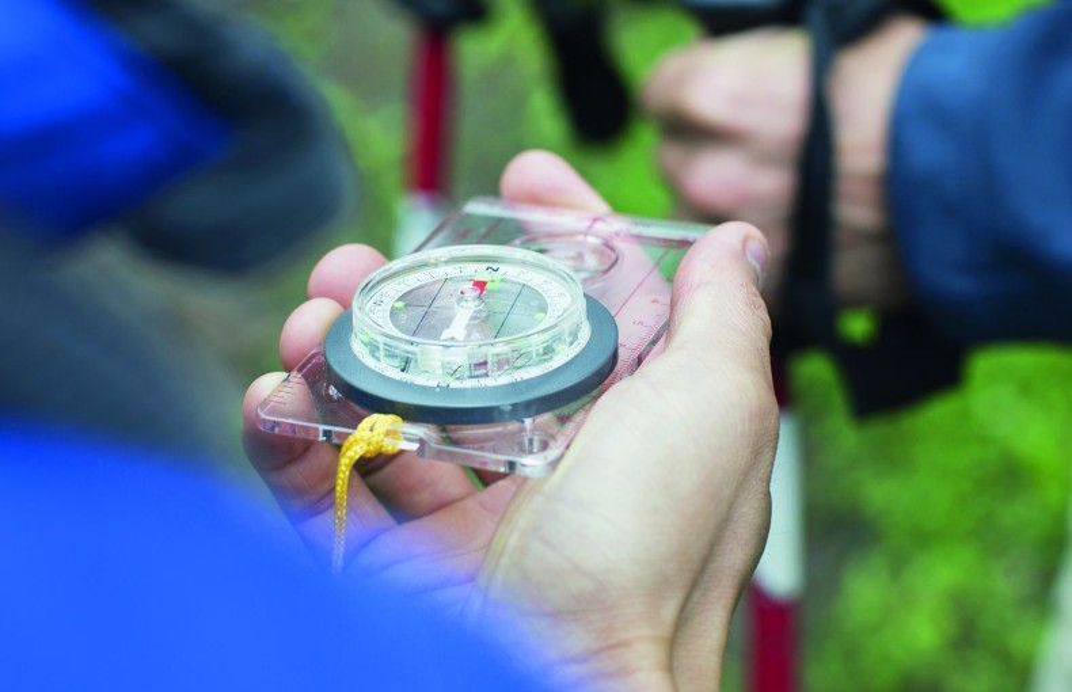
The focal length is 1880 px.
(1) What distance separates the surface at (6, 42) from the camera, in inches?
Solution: 21.1 in
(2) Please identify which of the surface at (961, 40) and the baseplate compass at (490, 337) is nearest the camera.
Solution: the baseplate compass at (490, 337)
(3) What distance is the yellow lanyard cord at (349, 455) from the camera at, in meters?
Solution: 0.353 m
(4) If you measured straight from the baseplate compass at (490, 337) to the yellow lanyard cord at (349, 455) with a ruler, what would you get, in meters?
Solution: 0.040 m
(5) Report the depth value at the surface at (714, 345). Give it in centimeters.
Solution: 37.2 cm
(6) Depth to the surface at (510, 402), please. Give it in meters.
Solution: 0.355 m
